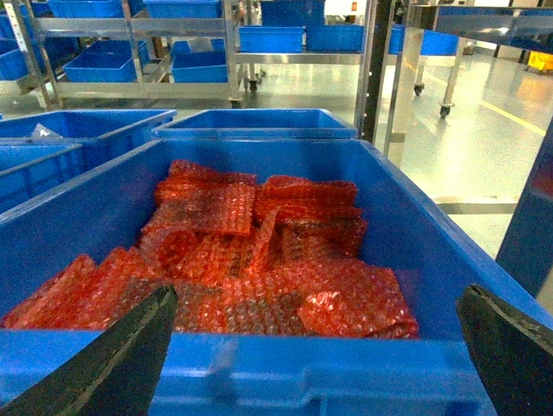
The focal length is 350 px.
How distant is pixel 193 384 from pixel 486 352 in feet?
0.336

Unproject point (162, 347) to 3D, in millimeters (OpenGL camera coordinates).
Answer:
(-30, -37, -92)

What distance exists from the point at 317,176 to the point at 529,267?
14.72 inches

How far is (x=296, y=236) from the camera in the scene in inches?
18.38

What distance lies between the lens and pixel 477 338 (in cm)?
9.0

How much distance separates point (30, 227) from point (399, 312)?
11.86 inches

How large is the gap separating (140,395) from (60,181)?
1.717 ft

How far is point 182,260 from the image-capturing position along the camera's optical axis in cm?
36.0

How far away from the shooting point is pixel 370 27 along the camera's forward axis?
0.752 meters

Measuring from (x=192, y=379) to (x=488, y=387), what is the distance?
0.329 ft

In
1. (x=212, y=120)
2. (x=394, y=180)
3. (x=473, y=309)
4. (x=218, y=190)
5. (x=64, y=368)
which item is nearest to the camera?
(x=64, y=368)

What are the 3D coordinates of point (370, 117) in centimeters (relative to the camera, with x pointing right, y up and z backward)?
(22.4, 21.5, -83.5)

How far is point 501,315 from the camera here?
8.3 centimetres

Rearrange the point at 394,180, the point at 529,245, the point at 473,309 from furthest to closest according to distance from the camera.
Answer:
the point at 394,180
the point at 529,245
the point at 473,309

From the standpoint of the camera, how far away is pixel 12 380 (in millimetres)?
135

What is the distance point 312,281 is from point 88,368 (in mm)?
243

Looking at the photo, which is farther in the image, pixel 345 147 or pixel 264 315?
pixel 345 147

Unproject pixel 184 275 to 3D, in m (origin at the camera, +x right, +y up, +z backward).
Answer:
(-0.089, -0.066, -0.338)

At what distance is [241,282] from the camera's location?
0.321m

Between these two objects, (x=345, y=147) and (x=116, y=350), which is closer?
(x=116, y=350)

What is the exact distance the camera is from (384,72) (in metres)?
0.778

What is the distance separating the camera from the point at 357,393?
134 mm
